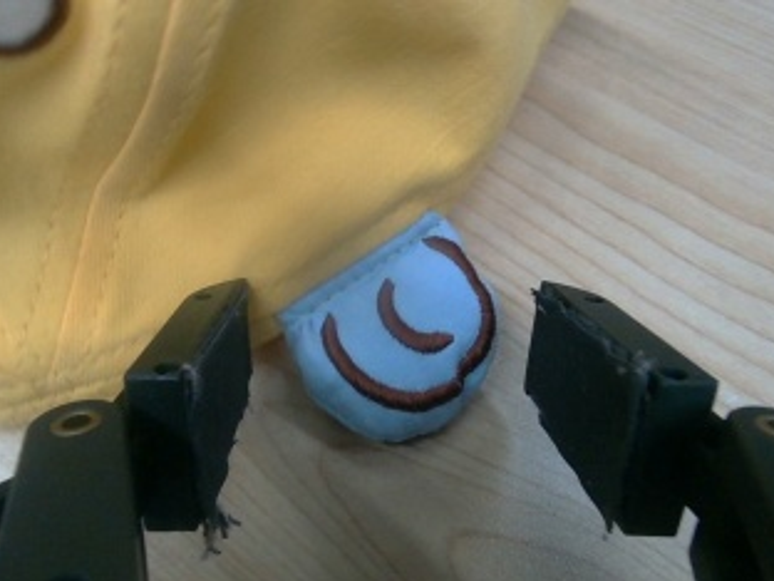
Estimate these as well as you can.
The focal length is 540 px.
How wide is the light blue ear seen at (390, 328), so I know how far to open the claw (centimeters)? Just the number. 4.2
what depth is the light blue ear seen at (390, 328) at
(Unit: centimeters) Just the number. 11.1
